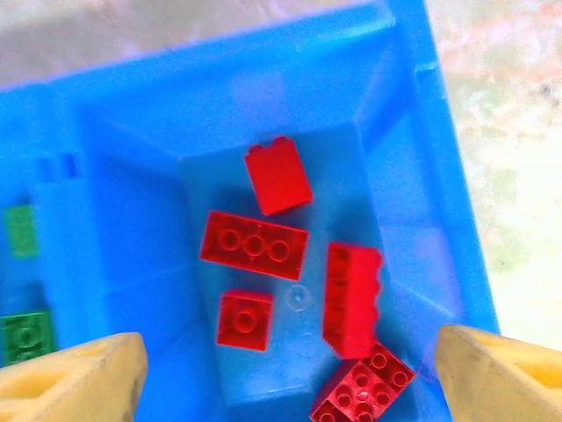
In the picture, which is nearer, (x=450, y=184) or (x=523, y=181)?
(x=450, y=184)

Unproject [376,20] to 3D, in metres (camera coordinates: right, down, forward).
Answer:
(0.035, -0.071, 0.127)

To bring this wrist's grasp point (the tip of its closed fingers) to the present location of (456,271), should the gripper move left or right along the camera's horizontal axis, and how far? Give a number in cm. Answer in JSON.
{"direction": "right", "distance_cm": 6.2}

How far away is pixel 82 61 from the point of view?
25.5cm

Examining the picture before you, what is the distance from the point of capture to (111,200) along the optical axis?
15.0cm

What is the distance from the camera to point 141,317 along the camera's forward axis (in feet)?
0.506

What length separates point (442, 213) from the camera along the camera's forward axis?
0.418ft

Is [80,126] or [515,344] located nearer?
[515,344]

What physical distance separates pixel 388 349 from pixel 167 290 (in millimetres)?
148

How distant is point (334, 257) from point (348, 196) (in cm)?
4.5

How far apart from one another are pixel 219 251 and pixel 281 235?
0.041 metres

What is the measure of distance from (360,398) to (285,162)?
5.93 inches

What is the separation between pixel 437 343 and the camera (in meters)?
0.092

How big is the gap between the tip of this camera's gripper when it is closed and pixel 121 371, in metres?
0.042

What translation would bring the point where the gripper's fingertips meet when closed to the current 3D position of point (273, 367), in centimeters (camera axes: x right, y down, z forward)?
(-0.9, 6.9, 13.9)

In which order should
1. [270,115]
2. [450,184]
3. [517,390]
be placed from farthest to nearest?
[270,115] > [450,184] > [517,390]

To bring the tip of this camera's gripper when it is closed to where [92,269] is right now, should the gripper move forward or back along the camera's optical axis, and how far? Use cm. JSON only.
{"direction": "forward", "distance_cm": 3.9}

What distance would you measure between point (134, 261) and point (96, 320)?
0.113 ft

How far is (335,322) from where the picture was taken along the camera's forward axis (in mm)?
206

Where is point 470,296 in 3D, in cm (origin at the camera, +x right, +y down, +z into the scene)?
(6.7, 3.0, 12.1)

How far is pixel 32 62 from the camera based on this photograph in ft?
0.848

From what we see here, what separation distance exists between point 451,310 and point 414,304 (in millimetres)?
53

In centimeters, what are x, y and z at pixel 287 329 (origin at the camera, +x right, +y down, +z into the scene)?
(0.3, 8.0, 23.2)

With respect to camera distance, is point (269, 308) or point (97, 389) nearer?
point (97, 389)

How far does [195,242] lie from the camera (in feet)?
0.782

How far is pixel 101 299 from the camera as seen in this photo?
0.430 ft

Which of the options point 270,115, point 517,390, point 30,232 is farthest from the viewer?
point 30,232
